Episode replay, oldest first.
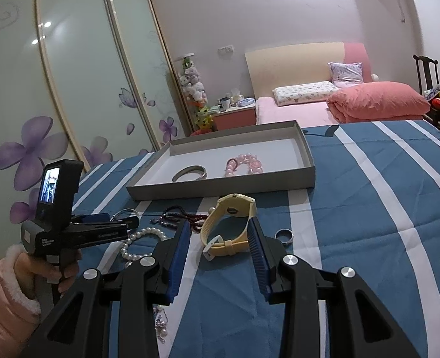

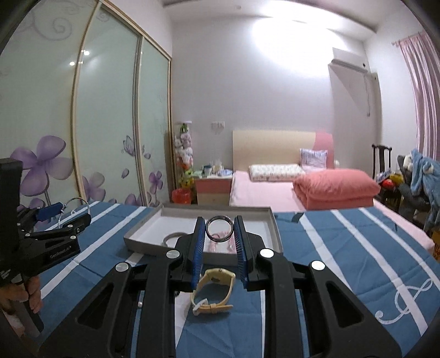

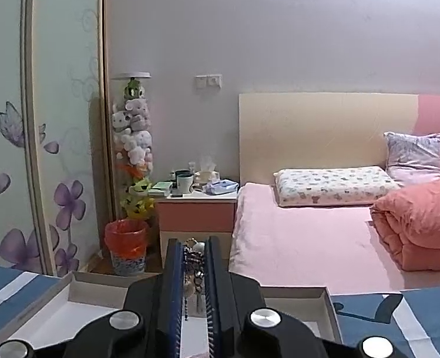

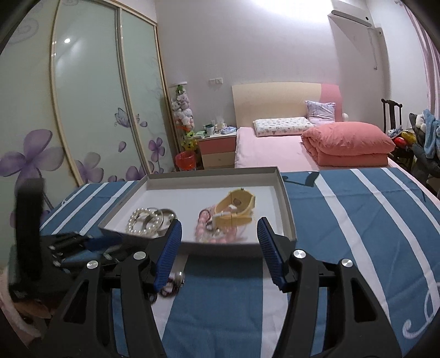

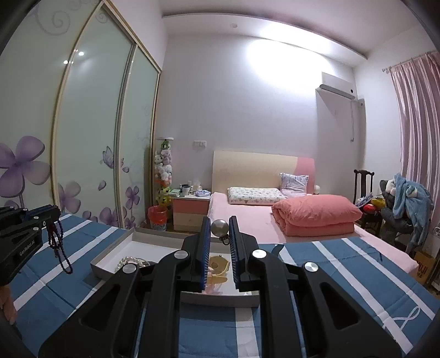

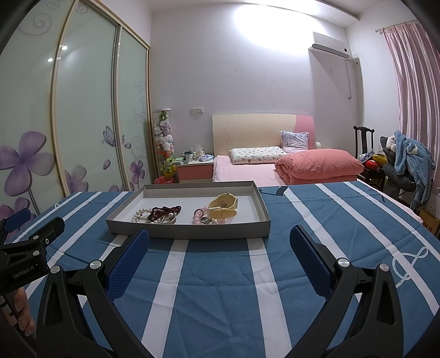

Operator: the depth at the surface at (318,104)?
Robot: 2.09 metres
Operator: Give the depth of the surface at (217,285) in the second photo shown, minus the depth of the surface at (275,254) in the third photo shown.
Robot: -1.07 metres
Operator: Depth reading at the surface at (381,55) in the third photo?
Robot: 2.08 metres
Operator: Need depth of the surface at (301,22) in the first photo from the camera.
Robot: 1.50 metres
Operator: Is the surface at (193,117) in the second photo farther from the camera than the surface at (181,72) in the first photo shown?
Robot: yes
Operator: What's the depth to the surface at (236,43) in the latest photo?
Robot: 1.85 metres
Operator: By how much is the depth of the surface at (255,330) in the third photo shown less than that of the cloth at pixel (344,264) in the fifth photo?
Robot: 0.24 metres
